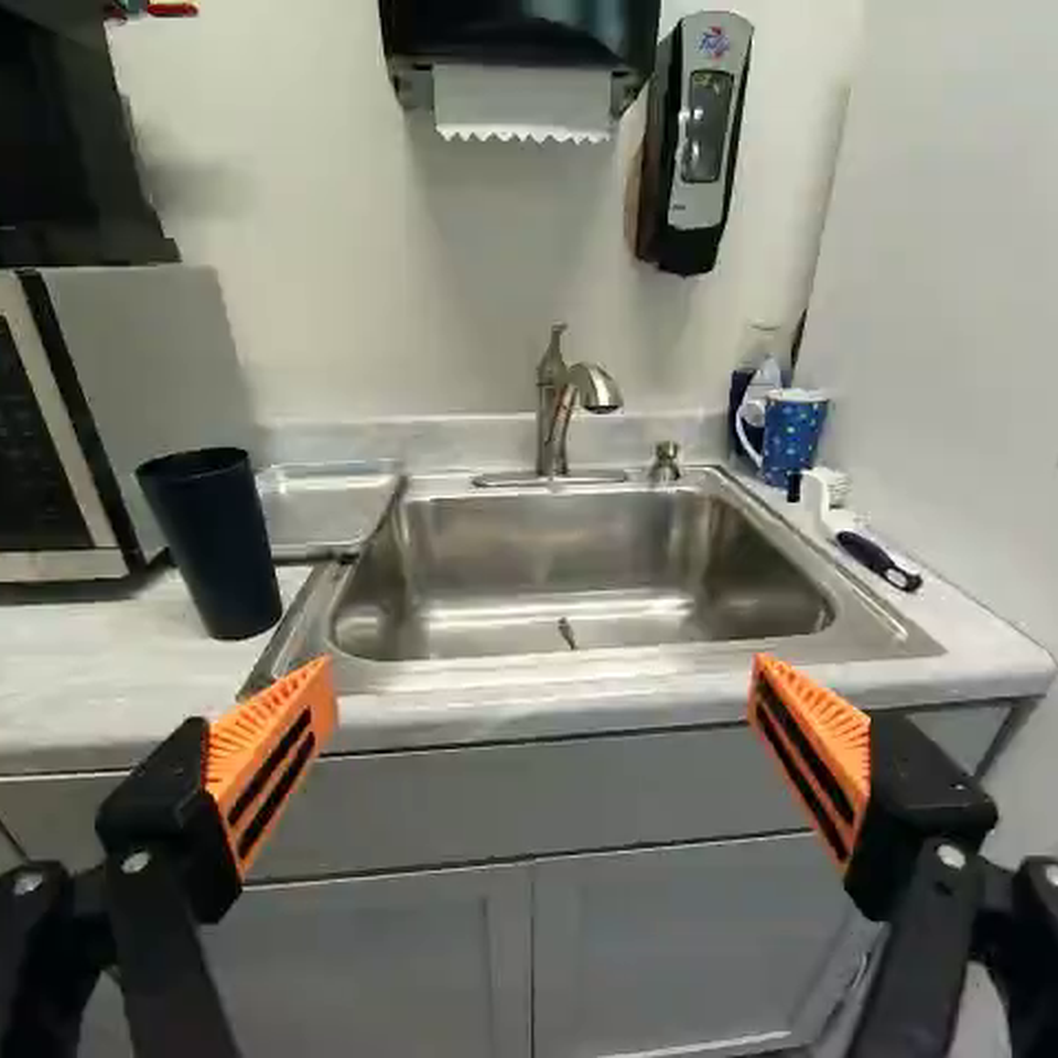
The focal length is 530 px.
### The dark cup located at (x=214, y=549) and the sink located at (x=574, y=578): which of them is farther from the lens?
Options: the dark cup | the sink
the sink

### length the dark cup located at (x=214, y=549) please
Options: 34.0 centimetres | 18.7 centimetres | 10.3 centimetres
18.7 centimetres

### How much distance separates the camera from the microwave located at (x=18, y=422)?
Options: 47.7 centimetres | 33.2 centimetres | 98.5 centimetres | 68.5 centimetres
47.7 centimetres

